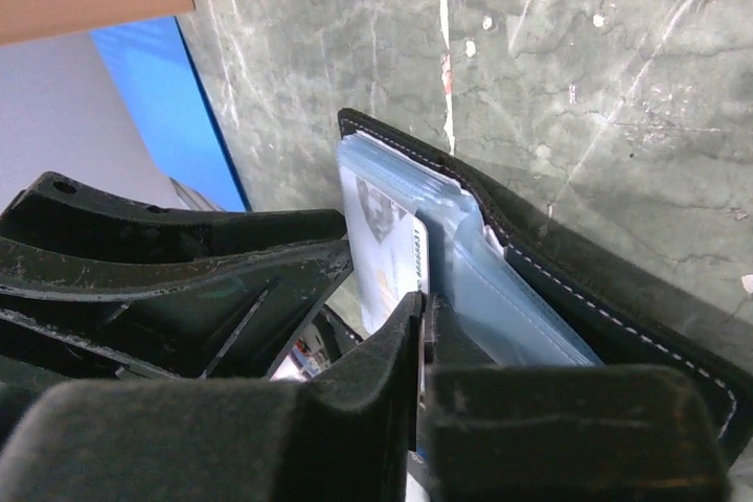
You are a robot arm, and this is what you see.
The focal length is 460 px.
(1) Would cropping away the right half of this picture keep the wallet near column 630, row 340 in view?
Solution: no
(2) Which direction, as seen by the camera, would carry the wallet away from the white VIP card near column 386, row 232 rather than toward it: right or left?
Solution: right
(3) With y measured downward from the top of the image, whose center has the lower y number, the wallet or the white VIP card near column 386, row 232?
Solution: the white VIP card
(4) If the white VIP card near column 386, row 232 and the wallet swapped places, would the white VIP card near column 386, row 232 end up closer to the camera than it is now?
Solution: yes
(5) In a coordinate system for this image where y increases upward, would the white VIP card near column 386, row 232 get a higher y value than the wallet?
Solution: yes
